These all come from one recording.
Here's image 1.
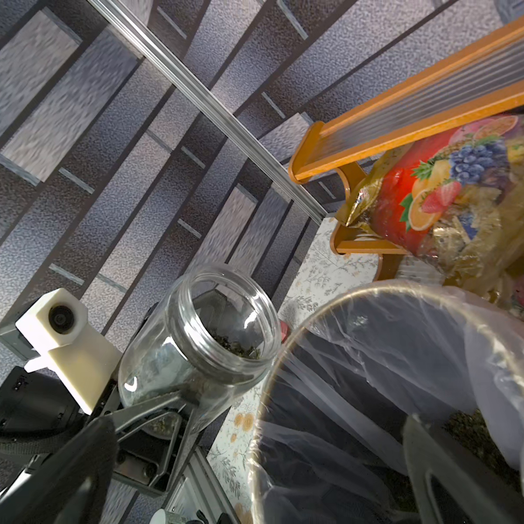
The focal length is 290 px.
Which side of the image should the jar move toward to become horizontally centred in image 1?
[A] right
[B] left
A
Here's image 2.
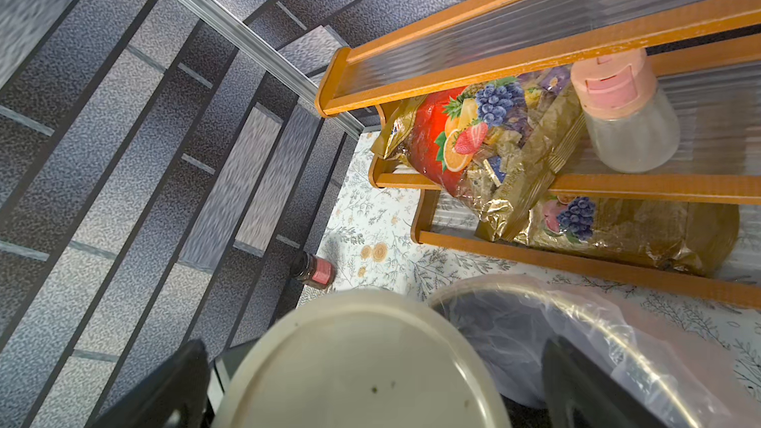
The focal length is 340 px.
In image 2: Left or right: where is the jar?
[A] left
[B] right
B
